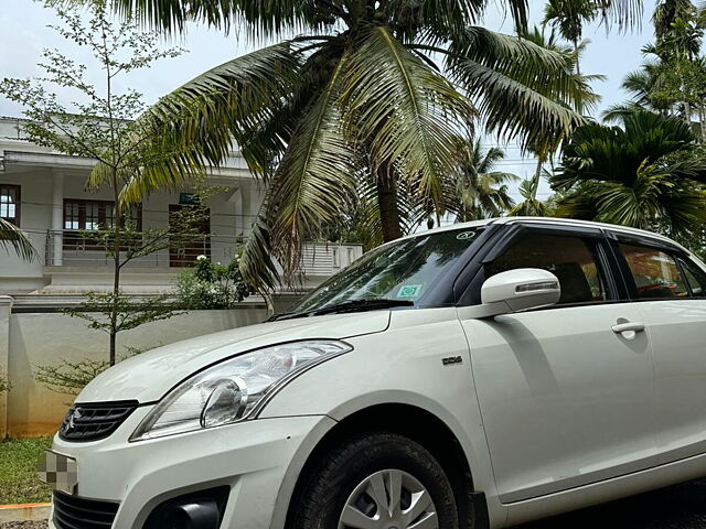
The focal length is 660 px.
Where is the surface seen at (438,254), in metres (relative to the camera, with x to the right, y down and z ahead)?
(0.43, -0.05, 3.27)

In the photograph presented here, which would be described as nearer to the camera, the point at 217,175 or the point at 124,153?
the point at 124,153

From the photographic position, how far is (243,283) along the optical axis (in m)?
10.1

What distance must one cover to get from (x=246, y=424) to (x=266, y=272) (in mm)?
6678

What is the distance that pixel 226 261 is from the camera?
16391 millimetres

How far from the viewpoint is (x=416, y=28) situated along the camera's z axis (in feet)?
29.0

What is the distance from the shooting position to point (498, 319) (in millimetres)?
2914

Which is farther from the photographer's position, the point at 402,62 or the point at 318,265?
the point at 318,265

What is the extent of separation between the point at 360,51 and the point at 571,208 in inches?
136

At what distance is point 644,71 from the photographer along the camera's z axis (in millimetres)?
32094

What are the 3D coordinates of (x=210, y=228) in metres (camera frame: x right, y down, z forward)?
(-3.80, -0.95, 17.45)

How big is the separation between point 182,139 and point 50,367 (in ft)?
11.0

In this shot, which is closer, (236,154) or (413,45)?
(413,45)

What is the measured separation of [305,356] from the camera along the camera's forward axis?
8.01ft

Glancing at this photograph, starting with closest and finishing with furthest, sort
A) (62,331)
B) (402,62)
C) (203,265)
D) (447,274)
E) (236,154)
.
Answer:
(447,274), (402,62), (62,331), (203,265), (236,154)

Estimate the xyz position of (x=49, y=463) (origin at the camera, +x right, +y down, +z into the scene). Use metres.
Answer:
(-1.18, 0.77, 2.54)

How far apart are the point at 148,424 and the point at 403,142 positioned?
4780 mm

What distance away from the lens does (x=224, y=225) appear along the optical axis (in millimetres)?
17609

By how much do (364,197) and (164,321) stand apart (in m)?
3.22

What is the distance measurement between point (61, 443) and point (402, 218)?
719 centimetres

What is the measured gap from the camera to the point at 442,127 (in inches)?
265

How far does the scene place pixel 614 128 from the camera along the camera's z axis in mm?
8273

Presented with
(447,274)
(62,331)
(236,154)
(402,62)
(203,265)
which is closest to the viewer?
(447,274)
